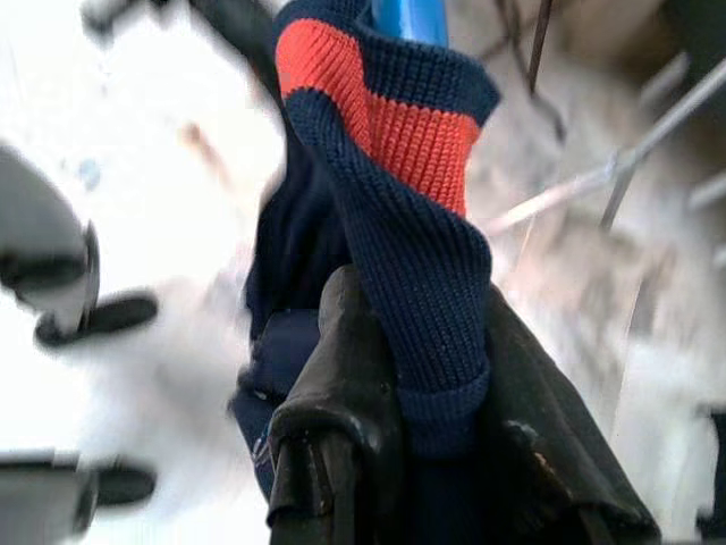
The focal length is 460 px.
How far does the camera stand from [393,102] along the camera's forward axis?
0.204 feet

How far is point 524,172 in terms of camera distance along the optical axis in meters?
1.248

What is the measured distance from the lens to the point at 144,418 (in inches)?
31.28

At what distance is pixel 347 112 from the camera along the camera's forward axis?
61 mm

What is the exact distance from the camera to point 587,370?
41.50 inches

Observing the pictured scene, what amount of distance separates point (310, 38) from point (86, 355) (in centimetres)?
91.0

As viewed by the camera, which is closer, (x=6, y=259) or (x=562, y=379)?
(x=562, y=379)

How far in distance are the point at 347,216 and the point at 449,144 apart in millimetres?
19

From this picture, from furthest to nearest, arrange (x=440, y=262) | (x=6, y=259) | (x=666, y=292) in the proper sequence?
1. (x=666, y=292)
2. (x=6, y=259)
3. (x=440, y=262)

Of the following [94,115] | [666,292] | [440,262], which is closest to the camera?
[440,262]

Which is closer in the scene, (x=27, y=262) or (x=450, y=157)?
(x=450, y=157)

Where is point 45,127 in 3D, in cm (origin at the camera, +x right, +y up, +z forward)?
(-66.4, 29.1, 95.5)

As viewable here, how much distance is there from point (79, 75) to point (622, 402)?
4.719ft

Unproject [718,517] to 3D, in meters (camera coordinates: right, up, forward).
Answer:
(0.670, -0.471, 0.859)

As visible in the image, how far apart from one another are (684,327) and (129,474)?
1.315m

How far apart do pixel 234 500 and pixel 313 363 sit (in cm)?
85.0

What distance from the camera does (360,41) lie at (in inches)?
2.38

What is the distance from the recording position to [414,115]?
6.2 cm

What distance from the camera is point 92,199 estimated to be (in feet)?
3.024

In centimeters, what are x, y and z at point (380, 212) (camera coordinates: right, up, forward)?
(0.2, 0.7, 5.6)

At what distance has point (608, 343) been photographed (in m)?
1.100

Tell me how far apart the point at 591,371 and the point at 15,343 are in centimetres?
117.0

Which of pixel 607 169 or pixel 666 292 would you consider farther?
pixel 666 292
